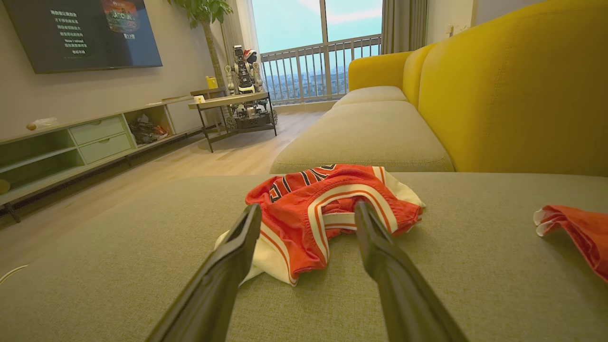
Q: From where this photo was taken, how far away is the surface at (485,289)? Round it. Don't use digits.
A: nine inches
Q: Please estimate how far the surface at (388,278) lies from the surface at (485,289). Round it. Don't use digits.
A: nine inches
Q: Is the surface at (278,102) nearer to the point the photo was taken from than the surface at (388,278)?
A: no
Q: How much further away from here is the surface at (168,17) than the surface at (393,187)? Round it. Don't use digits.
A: ninety-five inches
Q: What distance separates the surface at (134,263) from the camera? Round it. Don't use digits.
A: thirteen inches
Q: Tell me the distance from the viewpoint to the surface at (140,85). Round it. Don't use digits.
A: ninety-nine inches
